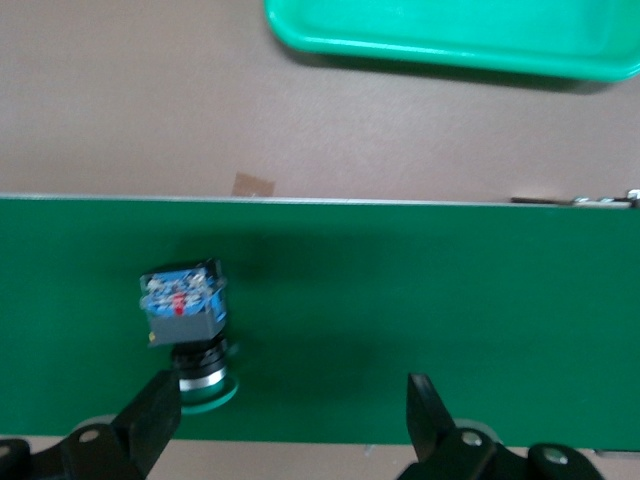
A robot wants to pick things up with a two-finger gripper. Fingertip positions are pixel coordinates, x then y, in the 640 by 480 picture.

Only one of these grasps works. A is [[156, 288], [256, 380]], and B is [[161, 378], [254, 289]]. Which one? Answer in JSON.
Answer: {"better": "B", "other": "finger_hits_object"}

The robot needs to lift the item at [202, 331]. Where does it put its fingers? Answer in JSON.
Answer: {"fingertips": [[147, 342], [247, 325]]}

